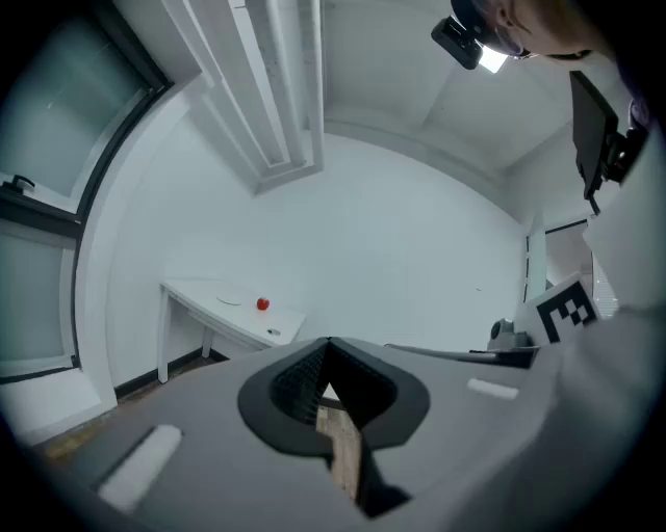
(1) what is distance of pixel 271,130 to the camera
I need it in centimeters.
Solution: 94.9 centimeters.
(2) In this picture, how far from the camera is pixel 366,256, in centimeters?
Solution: 122.5 centimeters.
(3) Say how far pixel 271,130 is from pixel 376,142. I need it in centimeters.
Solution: 116.5 centimeters.
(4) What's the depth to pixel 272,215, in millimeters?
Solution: 1256 millimeters.
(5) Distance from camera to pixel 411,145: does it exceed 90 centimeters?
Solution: Yes.
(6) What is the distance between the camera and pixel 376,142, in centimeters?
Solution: 149.0 centimeters.
